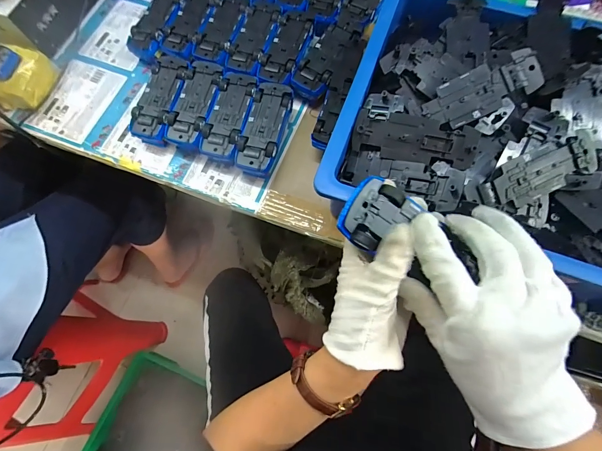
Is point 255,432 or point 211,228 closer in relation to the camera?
point 255,432

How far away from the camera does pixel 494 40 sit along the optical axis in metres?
0.38

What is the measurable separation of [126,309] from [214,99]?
0.92m

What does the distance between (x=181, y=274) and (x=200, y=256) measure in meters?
0.09

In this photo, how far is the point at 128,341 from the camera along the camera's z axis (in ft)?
2.99

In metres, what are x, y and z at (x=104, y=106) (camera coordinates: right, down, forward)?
(-0.308, -0.187, 0.494)

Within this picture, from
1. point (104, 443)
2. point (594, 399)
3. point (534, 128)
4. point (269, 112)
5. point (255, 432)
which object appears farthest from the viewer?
point (104, 443)

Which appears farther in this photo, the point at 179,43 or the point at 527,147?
the point at 179,43

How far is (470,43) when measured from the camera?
36.1 cm

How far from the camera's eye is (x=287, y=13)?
0.48 m

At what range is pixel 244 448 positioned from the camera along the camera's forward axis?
28.9cm

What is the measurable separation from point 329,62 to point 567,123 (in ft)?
0.96

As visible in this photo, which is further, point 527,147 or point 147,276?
point 147,276

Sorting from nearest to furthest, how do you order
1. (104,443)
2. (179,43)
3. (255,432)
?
(255,432)
(179,43)
(104,443)

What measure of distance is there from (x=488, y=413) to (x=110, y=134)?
22.00 inches

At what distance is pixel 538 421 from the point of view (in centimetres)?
20.3

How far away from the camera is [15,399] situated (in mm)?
650

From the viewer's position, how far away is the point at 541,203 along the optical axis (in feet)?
1.08

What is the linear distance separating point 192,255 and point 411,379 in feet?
3.02

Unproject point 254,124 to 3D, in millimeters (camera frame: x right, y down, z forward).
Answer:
(-62, -136, 425)

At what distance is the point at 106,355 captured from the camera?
2.771 feet

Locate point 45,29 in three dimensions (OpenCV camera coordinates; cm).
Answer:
(-40.5, -31.2, 50.0)

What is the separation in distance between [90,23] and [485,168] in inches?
26.04
